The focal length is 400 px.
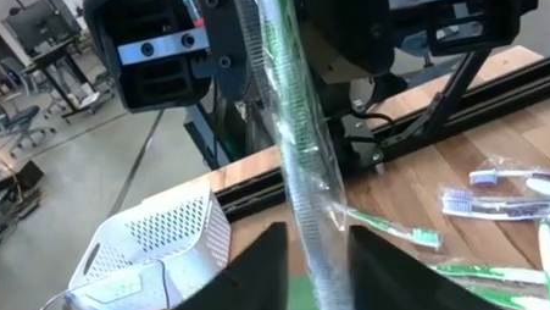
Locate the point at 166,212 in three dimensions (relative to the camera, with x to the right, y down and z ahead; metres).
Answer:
(-0.162, 0.087, 0.589)

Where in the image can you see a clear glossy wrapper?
(299, 140)

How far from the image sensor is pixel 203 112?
1710mm

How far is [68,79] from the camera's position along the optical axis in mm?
5438

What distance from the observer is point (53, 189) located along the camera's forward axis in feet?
12.720

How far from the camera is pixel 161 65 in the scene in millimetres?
200

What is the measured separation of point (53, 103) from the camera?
17.814 feet

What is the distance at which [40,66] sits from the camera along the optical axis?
202.53 inches

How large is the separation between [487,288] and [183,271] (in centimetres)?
32.5

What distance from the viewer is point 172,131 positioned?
3.752m

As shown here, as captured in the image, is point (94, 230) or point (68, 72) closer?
point (94, 230)

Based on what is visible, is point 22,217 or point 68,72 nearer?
point 22,217

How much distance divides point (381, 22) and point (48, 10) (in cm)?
599.4

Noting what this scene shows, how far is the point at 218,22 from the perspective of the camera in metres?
0.170

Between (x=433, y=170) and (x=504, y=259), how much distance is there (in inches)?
6.67

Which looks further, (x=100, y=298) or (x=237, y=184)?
(x=237, y=184)

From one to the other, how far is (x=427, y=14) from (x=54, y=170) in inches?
190.23

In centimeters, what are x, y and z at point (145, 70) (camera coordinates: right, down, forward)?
(-6.5, -4.2, 20.2)
